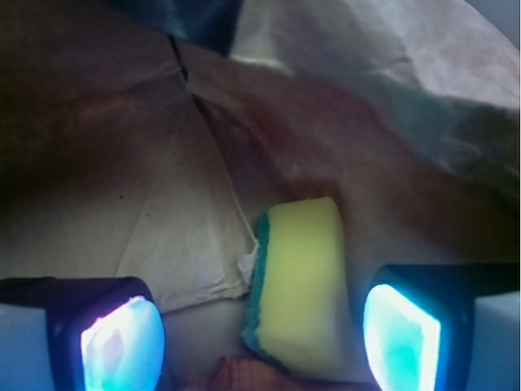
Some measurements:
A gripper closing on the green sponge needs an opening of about 0.031 meters.
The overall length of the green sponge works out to 0.058 meters.
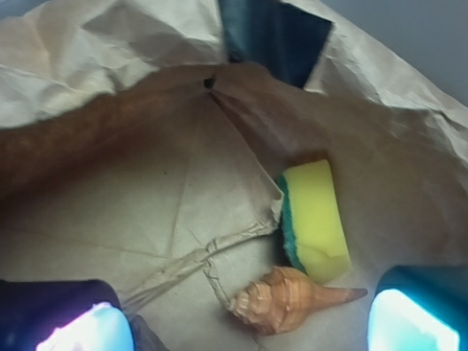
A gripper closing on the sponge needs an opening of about 0.029 meters.
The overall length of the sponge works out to 0.064 meters.
